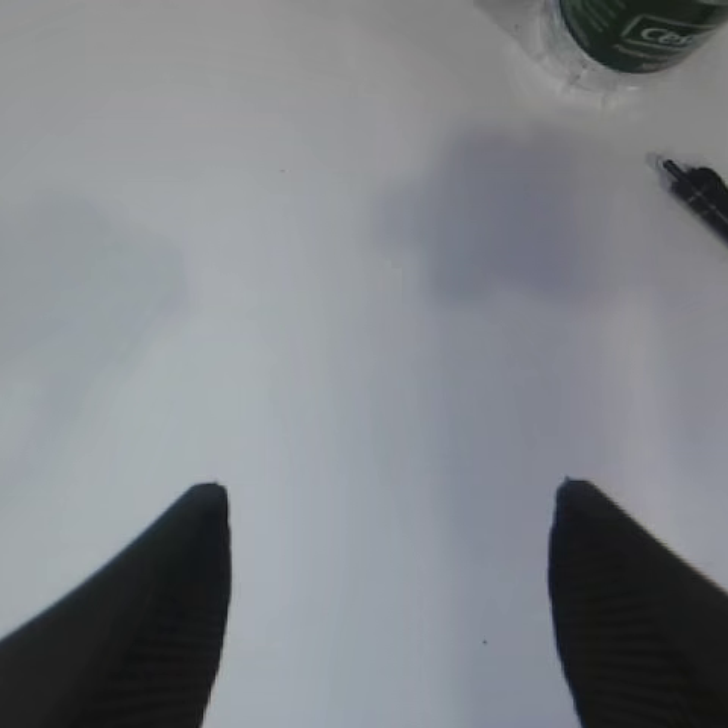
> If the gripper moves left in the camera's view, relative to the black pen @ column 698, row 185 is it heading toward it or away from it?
Away from it
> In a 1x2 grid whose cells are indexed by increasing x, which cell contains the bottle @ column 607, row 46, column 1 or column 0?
Column 1
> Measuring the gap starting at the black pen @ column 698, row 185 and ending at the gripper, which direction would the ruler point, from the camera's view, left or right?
Left
